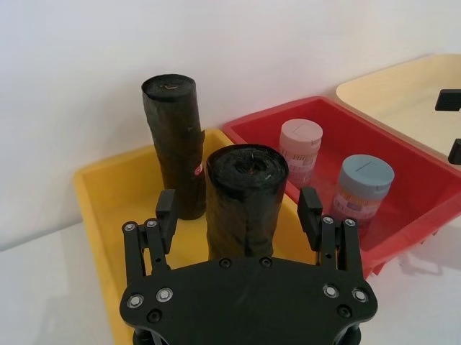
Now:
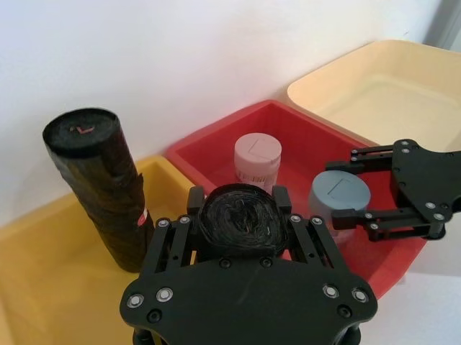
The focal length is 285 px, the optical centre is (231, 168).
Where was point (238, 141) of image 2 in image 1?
[285, 123]
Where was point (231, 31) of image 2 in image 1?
[291, 30]
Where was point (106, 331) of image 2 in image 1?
hidden
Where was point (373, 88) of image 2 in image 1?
[427, 99]
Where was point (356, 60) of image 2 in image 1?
[411, 70]
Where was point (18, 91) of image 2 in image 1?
[126, 58]
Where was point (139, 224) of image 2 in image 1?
[195, 173]
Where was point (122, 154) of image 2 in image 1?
[194, 109]
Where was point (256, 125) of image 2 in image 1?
[304, 115]
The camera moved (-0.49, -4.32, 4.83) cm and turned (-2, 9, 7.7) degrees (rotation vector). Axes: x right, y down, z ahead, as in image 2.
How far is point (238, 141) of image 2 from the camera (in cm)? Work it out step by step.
In image 1: (285, 123)
Lens distortion: small
Without the rotation = (285, 123) rotated by (2, -9, -7.7) degrees = (233, 110)
Parallax in y = 110 − 141 = -31 px
Pixels from centre = 110 − 168 = -58 px
Depth = (focal length × move down − pixels from centre × move ahead) ÷ parallax = (285 × (-4.32) − (-58) × 4.83) ÷ (-31) = (-1231.2 − (-280.14)) ÷ (-31) = -951.06 ÷ (-31) = 30.7 cm
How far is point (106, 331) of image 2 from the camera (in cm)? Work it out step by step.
In image 1: hidden, so can't triangulate
Depth by eye ≈ 23.4 cm
